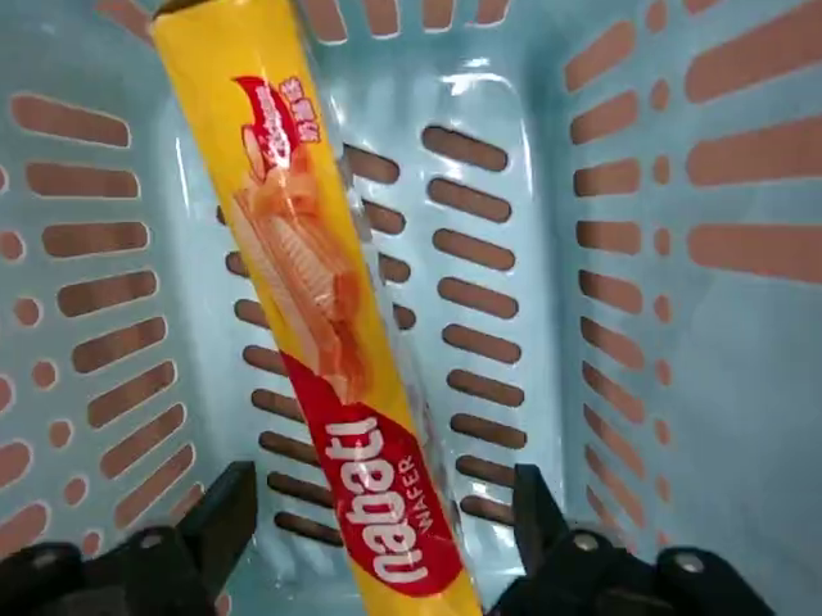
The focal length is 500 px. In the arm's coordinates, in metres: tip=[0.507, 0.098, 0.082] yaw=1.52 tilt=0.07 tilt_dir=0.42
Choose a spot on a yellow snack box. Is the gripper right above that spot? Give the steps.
Yellow snack box: pixel (233, 54)
Spot straight below the gripper: (386, 476)
Error right in the image ≈ -0.034 m
Error up in the image ≈ 0.118 m
Image right, in the arm's axes = (cos(yaw), sin(yaw)) = (cos(1.52), sin(1.52)) = (0.051, 0.999)
Image up, in the arm's axes = (-sin(yaw), cos(yaw)) = (-0.999, 0.051)
Move = error right · image right + error up · image up = -0.034 · (0.051, 0.999) + 0.118 · (-0.999, 0.051) = (-0.120, -0.028) m
New position = tip + move = (0.507, 0.098) + (-0.120, -0.028) = (0.387, 0.070) m
Distance to move = √((-0.120)² + (-0.028)²) = 0.123 m
Lined up (within 0.02 m)? 0.123 ≥ 0.02, so no
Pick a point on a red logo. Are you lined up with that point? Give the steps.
Red logo: pixel (394, 529)
Spot straight below the gripper: (386, 476)
Error right in the image ≈ 0.003 m
Error up in the image ≈ -0.007 m
Image right, in the arm's axes = (cos(yaw), sin(yaw)) = (cos(1.52), sin(1.52)) = (0.051, 0.999)
Image up, in the arm's axes = (-sin(yaw), cos(yaw)) = (-0.999, 0.051)
Move = error right · image right + error up · image up = 0.003 · (0.051, 0.999) + (-0.007) · (-0.999, 0.051) = (0.007, 0.003) m
New position = tip + move = (0.507, 0.098) + (0.007, 0.003) = (0.514, 0.101) m
Distance to move = √(0.007² + 0.003²) = 0.008 m
Lined up (within 0.02 m)? 0.008 < 0.02, so yes
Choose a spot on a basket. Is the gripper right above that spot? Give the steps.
Basket: pixel (588, 173)
Spot straight below the gripper: (386, 476)
Error right in the image ≈ 0.074 m
Error up in the image ≈ 0.096 m
Image right, in the arm's axes = (cos(yaw), sin(yaw)) = (cos(1.52), sin(1.52)) = (0.051, 0.999)
Image up, in the arm's axes = (-sin(yaw), cos(yaw)) = (-0.999, 0.051)
Move = error right · image right + error up · image up = 0.074 · (0.051, 0.999) + 0.096 · (-0.999, 0.051) = (-0.092, 0.079) m
New position = tip + move = (0.507, 0.098) + (-0.092, 0.079) = (0.415, 0.177) m
Distance to move = √((-0.092)² + 0.079²) = 0.121 m
Lined up (within 0.02 m)? 0.121 ≥ 0.02, so no
